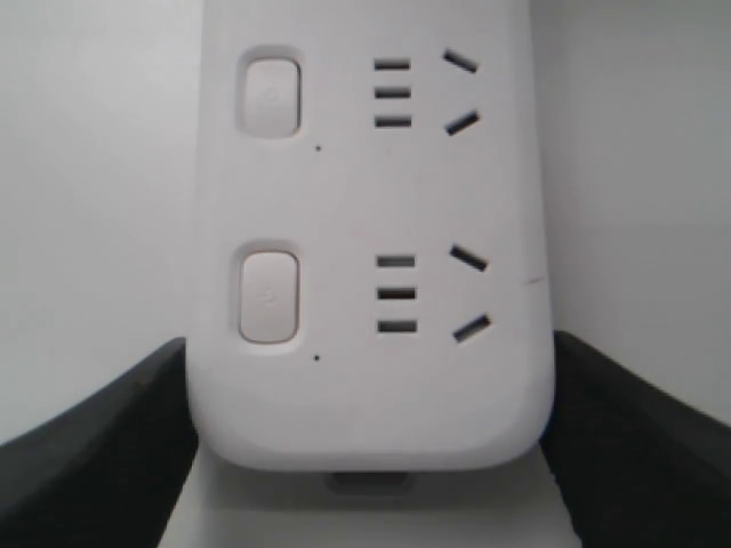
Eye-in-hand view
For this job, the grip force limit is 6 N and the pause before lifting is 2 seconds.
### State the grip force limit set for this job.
The grip force limit is 6 N.

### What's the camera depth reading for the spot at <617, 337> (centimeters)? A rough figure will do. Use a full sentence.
Along the camera's viewing axis, the spot at <617, 337> is 14 centimeters out.

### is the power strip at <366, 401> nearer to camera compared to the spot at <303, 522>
Yes

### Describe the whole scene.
A white power strip with rounded corners lies on a pale, plain surface, with switches on its left side and socket slots on its right. Its upper end runs out of the frame. Dark gripper fingers reach in from the lower left and lower right corners.

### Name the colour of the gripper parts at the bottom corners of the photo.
Black.

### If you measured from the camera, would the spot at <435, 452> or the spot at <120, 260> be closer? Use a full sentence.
Of the two, the spot at <435, 452> and the spot at <120, 260>, the one nearest the camera is the spot at <435, 452>.

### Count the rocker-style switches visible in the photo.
Two switches.

